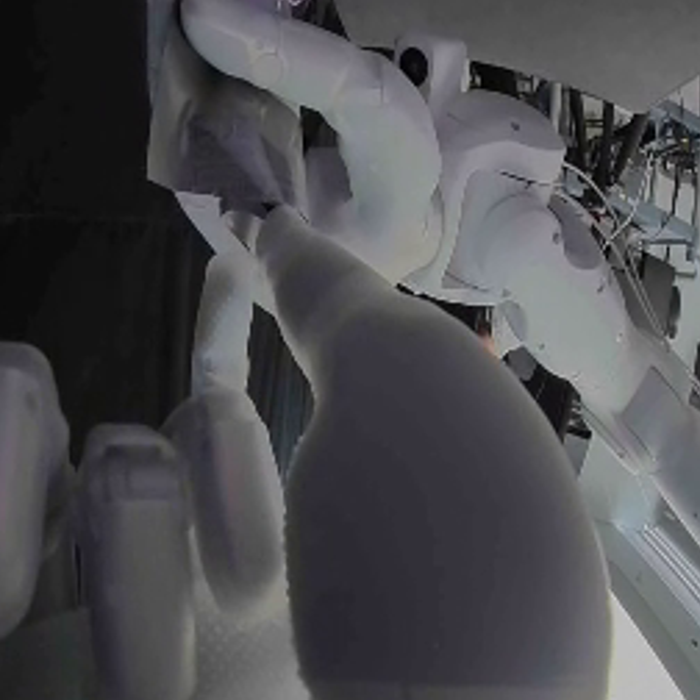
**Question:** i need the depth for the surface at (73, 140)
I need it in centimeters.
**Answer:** 48.0 centimetres.

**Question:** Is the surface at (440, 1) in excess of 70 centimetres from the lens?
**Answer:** No.

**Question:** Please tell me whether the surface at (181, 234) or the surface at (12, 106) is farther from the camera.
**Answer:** The surface at (181, 234).

